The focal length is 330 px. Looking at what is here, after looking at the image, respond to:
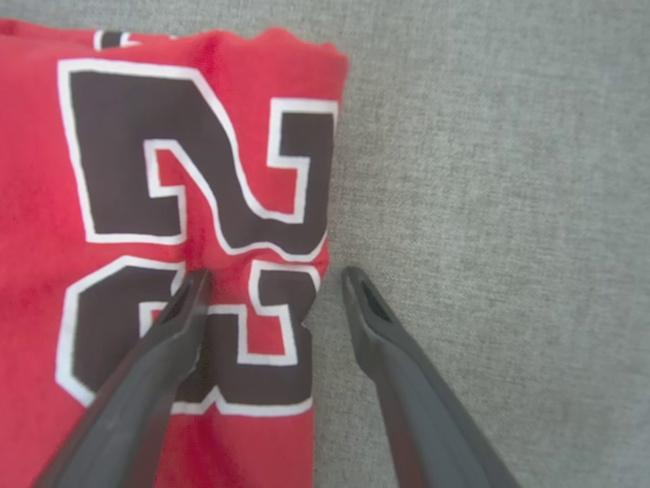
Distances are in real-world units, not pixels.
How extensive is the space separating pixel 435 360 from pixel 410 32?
9.8 cm

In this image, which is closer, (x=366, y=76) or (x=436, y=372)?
(x=436, y=372)

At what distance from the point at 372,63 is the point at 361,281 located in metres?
0.065

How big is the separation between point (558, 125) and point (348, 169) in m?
0.061

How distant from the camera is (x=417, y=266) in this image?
0.335ft

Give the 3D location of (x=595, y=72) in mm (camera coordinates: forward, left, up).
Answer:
(104, -77, 49)

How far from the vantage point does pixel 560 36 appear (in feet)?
0.343

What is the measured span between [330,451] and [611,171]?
0.384ft

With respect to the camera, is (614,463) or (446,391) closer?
(446,391)

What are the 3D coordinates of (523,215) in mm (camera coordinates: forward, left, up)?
(103, -57, 8)

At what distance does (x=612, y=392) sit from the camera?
10.0 cm

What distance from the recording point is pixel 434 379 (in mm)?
71

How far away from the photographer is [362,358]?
0.089m

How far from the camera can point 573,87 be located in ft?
0.341

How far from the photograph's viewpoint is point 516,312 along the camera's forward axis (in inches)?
4.00

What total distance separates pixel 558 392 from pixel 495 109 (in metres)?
0.085

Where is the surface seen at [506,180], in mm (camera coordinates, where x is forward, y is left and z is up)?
(103, -52, 18)

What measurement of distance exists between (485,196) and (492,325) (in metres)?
0.038

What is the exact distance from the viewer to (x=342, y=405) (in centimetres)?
10.1

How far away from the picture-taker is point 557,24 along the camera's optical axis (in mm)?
105

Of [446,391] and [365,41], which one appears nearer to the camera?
[446,391]
